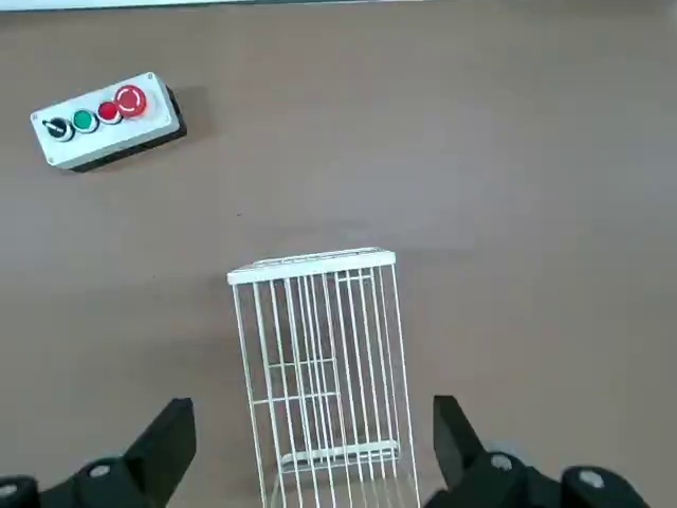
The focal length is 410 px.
In this image, the depth of the surface at column 191, row 212 is roughly 59.5 centimeters.
The vector from the surface at column 211, row 44 to the surface at column 603, row 449 has a length of 84.8 centimeters.
From the look of it, the surface at column 211, row 44 is 58.5 centimeters from the camera.
The distance between the lens and the surface at column 26, row 319 is 59.4 centimeters.
The depth at the surface at column 517, row 322 is 61.7 centimeters.
The surface at column 25, row 368 lies at roughly 59.7 centimeters from the camera.
